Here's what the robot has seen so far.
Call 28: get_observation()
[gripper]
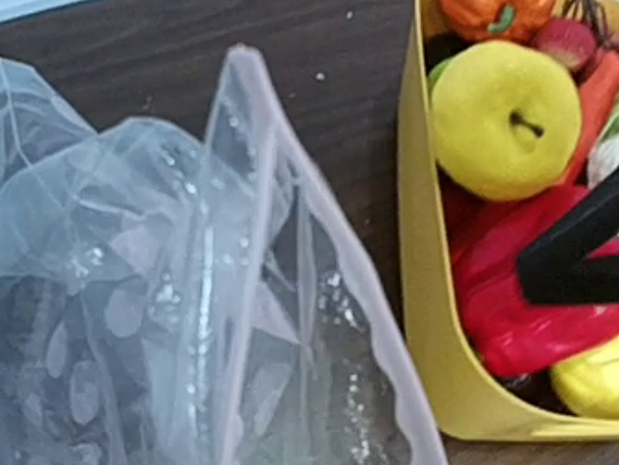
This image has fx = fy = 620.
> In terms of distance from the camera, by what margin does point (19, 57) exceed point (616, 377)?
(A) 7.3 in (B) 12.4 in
A
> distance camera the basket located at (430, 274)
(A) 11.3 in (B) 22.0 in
A
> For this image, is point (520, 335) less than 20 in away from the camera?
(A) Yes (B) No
A
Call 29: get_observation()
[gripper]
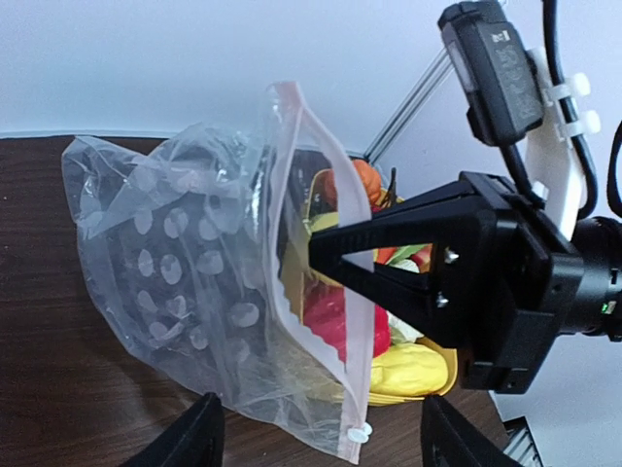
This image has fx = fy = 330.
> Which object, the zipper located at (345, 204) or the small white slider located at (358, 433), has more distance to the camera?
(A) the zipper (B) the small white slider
B
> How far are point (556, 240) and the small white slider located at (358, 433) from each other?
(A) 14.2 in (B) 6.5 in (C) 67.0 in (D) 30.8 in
B
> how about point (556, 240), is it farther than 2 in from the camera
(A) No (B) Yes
B
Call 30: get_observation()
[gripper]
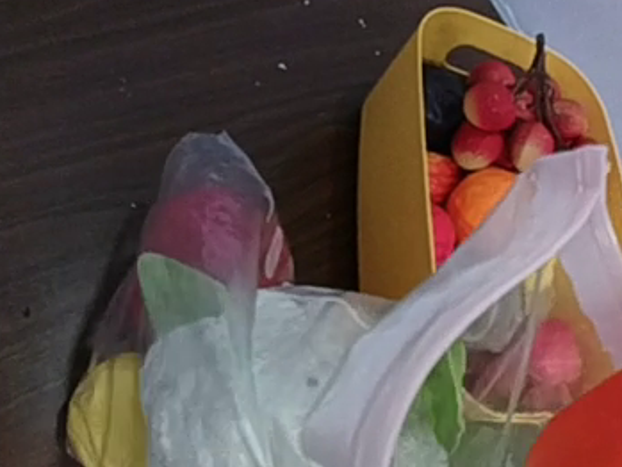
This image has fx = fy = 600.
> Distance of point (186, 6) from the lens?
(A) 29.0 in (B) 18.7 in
B
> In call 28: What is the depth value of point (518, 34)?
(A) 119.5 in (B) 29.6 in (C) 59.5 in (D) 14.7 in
D
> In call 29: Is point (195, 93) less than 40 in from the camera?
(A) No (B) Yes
B
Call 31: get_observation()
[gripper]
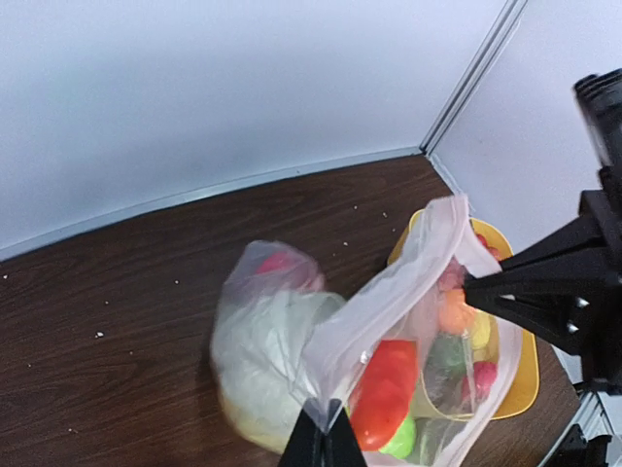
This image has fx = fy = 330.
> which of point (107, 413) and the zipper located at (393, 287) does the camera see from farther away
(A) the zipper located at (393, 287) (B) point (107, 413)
B
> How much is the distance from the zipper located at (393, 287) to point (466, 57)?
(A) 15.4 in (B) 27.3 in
B
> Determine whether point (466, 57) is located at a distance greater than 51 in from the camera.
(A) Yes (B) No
B
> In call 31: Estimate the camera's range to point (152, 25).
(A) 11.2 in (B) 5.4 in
A
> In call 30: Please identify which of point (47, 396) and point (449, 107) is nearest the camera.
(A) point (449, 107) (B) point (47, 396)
B
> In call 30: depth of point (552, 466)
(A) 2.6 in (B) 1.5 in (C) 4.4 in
C
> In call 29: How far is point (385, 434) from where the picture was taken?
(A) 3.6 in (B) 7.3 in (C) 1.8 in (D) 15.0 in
D
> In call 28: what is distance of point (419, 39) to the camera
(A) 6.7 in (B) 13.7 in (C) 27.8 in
B
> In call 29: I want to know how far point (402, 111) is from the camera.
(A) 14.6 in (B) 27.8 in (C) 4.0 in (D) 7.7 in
B
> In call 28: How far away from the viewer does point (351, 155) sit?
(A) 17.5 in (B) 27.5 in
A
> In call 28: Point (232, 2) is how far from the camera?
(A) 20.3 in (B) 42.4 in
A
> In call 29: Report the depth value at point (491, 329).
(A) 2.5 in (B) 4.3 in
B
